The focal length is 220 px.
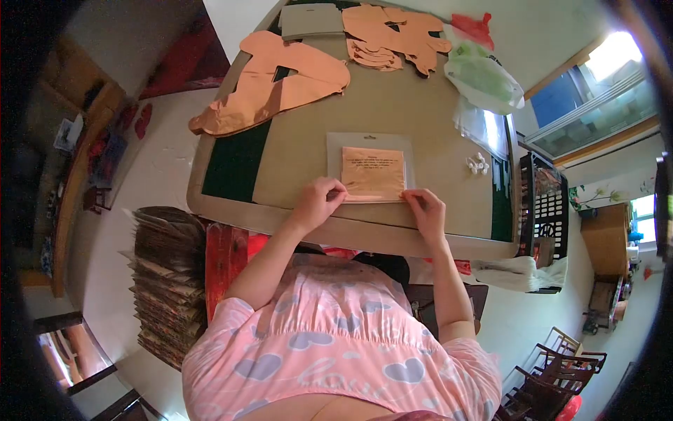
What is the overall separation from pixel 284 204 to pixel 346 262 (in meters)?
0.25

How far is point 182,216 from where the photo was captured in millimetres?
390

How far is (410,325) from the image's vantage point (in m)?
0.29

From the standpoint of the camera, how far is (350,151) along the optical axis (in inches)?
17.81

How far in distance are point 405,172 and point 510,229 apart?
381mm

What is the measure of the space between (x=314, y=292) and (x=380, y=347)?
0.16 metres

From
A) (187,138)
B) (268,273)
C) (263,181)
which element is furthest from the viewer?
(187,138)

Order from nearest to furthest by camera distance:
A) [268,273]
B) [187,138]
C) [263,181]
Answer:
1. [268,273]
2. [263,181]
3. [187,138]

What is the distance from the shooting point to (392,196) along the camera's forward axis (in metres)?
0.46

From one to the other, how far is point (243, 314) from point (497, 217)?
644 mm

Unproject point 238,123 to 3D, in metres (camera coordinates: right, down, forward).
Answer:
(-0.246, -0.203, 0.443)

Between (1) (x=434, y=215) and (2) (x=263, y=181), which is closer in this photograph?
(1) (x=434, y=215)

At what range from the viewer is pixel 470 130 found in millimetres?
507

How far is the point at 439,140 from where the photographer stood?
490mm

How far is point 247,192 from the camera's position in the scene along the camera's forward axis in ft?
1.41

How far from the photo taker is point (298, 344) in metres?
0.23

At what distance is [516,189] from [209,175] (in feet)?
2.80

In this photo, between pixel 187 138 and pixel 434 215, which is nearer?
pixel 434 215

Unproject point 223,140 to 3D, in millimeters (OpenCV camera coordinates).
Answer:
(-282, -163, 439)

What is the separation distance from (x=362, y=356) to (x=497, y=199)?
549mm

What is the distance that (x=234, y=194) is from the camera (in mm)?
428

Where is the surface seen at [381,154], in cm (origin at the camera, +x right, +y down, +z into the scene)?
(8.5, -11.8, 45.7)
